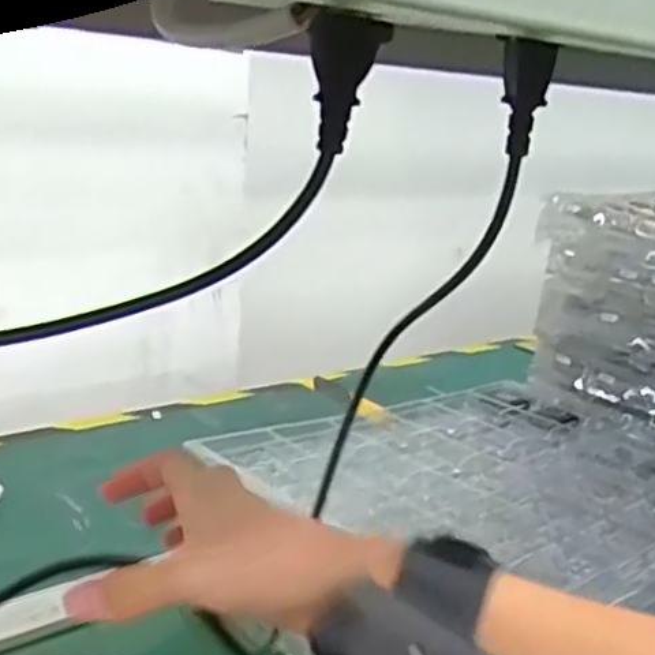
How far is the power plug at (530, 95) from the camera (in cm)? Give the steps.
Edge pixels: (531, 39), (519, 158)
Physical size ≈ 5.3 cm
Size in pixels = sqrt((531 - 519)^2 + (158 - 39)^2) = 120 px
Focal length ≈ 870 px
Depth = focal length * physical size / size in pixels = 870 * 5.3 / 120 = 38.4 cm
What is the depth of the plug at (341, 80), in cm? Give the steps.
Edge pixels: (379, 21), (321, 153)
Physical size ≈ 5.6 cm
Size in pixels = sqrt((379 - 321)^2 + (153 - 21)^2) = 144 px
Depth = focal length * physical size / size in pixels = 870 * 5.6 / 144 = 33.8 cm
